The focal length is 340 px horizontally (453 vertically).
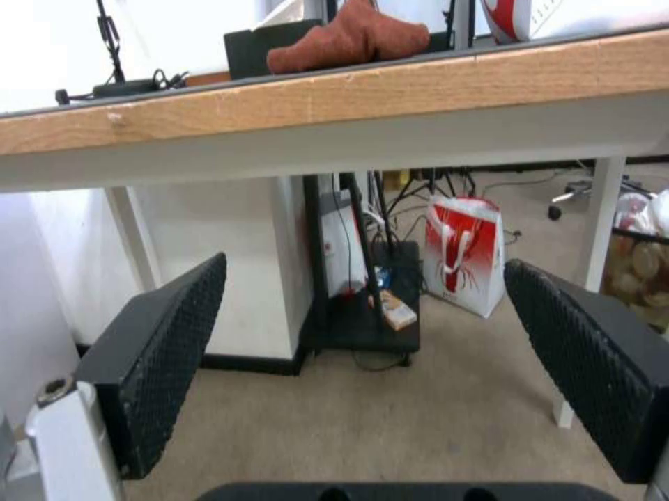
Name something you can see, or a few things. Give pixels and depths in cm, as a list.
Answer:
- towel (349, 37): 31.6 cm

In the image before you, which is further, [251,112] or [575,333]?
[251,112]

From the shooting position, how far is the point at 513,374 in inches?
42.52

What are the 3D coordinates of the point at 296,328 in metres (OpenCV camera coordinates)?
(-0.129, 0.198, 1.179)

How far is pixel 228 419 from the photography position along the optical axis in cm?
106.4

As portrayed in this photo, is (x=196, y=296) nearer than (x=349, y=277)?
Yes

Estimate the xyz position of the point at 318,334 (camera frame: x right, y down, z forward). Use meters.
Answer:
(-0.054, 0.217, 1.204)

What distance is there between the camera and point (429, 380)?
1.10 metres

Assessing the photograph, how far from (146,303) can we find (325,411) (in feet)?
3.37

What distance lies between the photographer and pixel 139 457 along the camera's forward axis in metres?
0.07

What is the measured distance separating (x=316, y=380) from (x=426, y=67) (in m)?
1.02

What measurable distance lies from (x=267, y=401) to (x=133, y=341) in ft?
3.61

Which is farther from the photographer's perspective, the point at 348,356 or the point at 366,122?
the point at 348,356

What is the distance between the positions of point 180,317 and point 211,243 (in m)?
1.03

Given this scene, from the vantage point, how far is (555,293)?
102 millimetres

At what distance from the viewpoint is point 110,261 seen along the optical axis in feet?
4.00

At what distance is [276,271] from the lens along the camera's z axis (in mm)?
1050

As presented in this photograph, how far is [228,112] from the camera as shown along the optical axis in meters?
0.26
